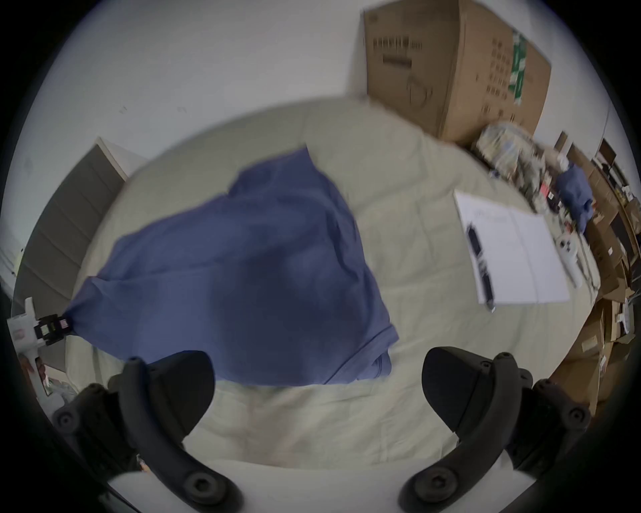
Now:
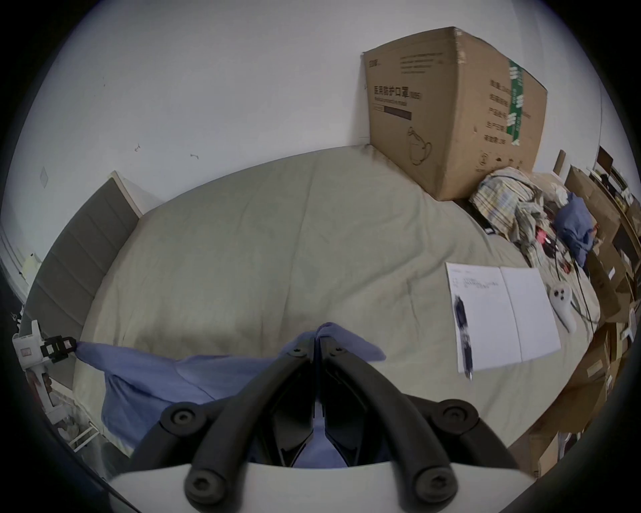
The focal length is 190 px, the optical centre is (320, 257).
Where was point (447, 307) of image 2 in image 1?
[459, 233]
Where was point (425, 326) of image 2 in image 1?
[439, 247]
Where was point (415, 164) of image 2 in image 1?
[415, 109]
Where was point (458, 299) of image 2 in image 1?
[469, 225]
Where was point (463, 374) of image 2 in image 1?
[484, 306]
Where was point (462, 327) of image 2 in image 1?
[477, 254]
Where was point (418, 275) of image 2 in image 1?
[426, 198]
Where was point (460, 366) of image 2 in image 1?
[479, 296]
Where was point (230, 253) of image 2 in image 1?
[218, 186]
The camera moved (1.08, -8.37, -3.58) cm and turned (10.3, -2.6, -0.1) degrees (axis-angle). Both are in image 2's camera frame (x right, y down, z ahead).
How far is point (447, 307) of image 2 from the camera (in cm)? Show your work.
Match in image 1: (459, 233)
Lens distortion: too large to triangulate
Depth: about 27.6 cm
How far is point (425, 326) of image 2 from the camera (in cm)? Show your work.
Match in image 1: (439, 247)
Lens distortion: too large to triangulate
Depth: about 26.5 cm
